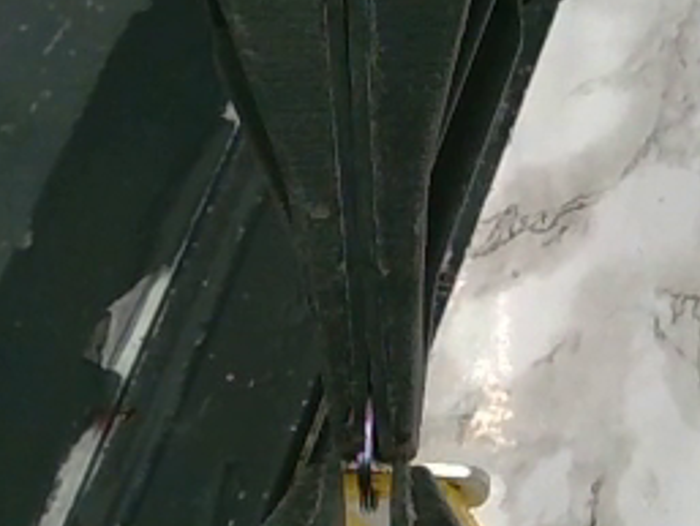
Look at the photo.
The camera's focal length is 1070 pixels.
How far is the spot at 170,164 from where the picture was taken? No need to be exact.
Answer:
0.38 meters
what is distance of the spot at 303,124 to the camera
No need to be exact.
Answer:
0.13 meters
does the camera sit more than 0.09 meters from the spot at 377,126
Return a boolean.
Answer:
True
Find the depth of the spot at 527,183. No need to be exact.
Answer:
0.34 meters
